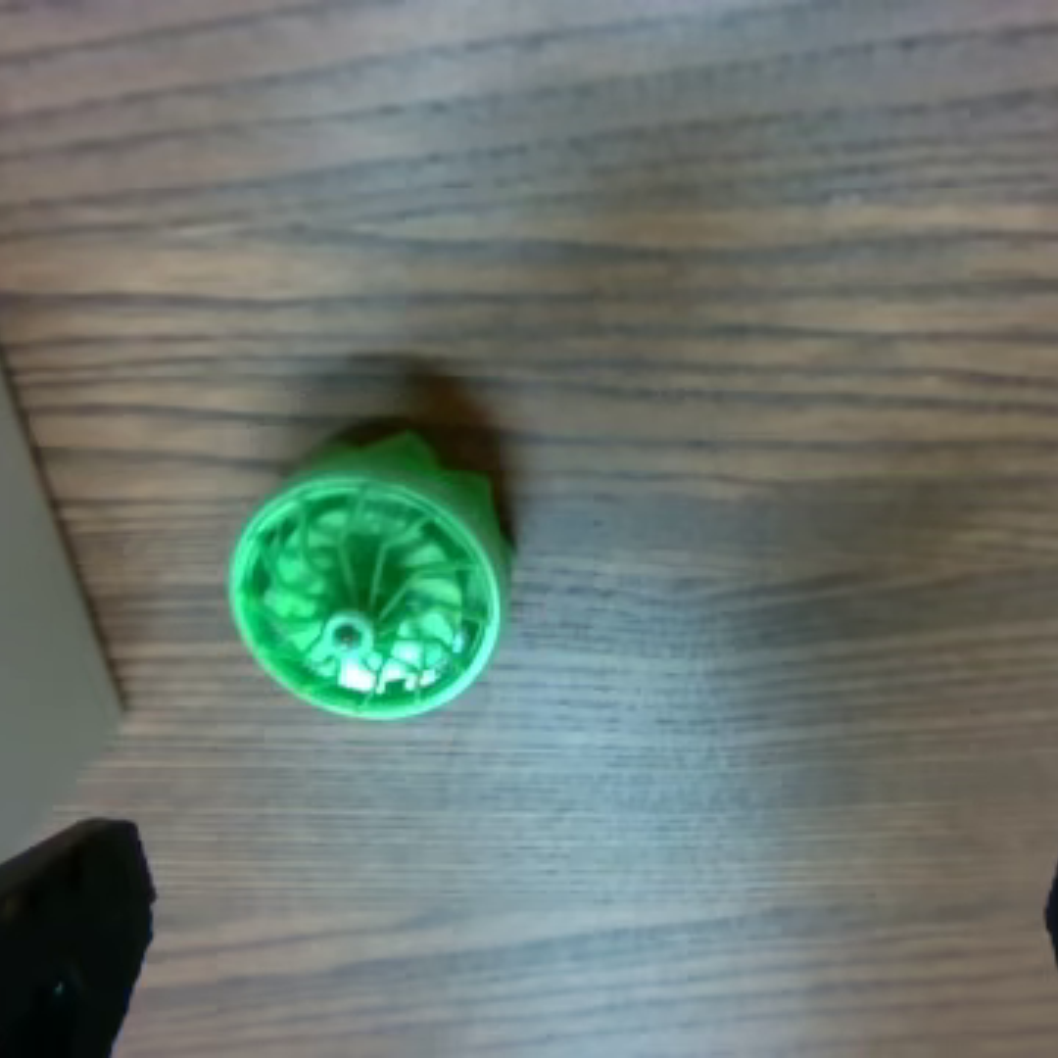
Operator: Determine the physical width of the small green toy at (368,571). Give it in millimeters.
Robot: 48 mm
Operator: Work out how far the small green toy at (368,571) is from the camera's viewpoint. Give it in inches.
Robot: 6.7 in
